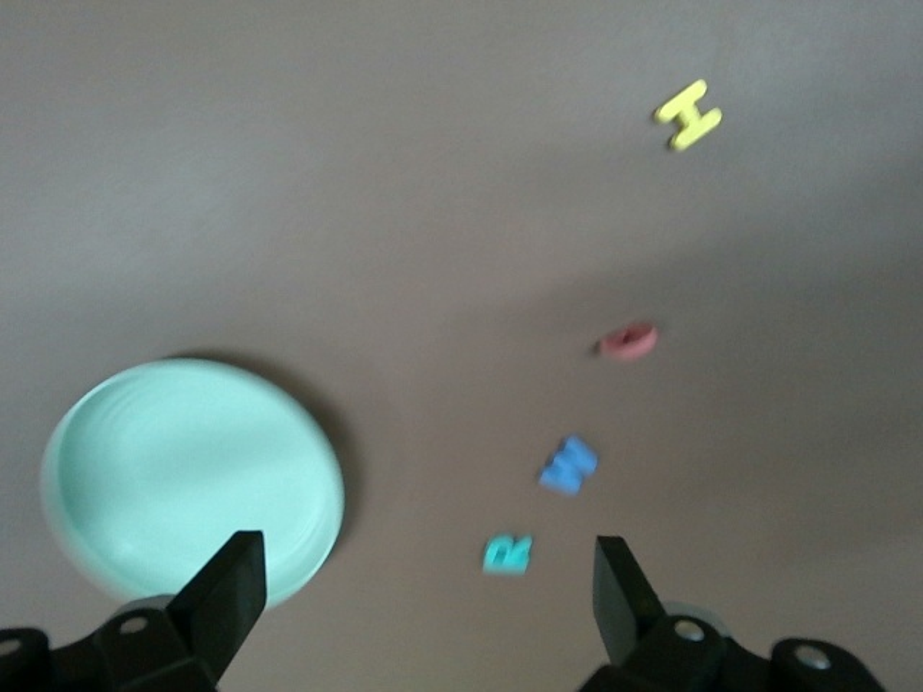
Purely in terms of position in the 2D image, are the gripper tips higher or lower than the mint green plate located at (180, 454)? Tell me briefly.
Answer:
In the 2D image, the gripper tips appear lower than the mint green plate located at (180, 454).
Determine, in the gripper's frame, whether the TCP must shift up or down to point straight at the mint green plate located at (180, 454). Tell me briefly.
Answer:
You'd move down.
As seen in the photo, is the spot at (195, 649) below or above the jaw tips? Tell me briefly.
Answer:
In the photo, the spot at (195, 649) is below the jaw tips.
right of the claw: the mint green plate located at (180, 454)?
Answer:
No.
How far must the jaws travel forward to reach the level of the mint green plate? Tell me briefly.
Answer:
0.233 meters more.
